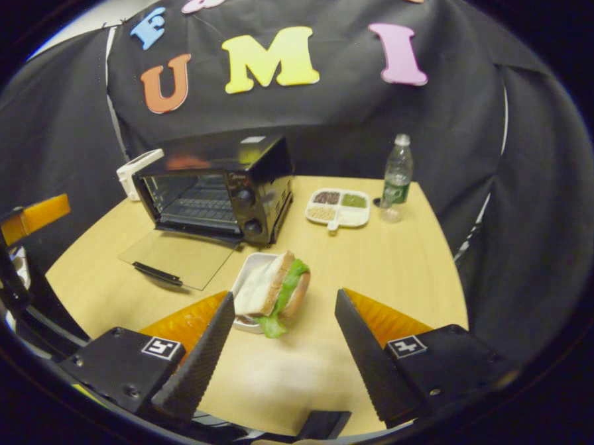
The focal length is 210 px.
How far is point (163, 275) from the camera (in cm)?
33.9
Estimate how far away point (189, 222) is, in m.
0.51
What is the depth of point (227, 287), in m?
0.37
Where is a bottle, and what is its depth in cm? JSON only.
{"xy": [400, 161], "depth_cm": 40.7}
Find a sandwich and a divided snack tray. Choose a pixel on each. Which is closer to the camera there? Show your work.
Sandwich: at (270, 296), depth ≈ 21.2 cm
Divided snack tray: at (326, 210), depth ≈ 53.3 cm
Depths: 21.2 < 53.3
Closer: sandwich
